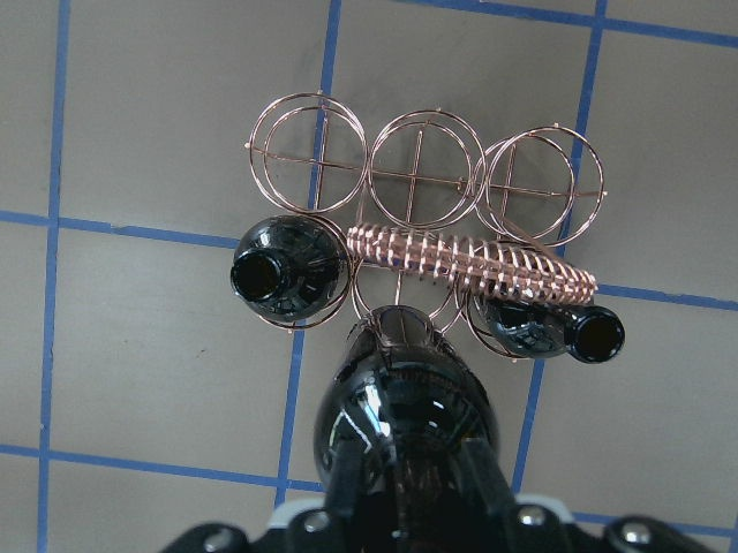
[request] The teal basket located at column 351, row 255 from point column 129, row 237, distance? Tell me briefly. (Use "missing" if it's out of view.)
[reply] missing
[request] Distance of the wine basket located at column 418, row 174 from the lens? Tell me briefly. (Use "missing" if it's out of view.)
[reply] About 49.9cm from the camera.
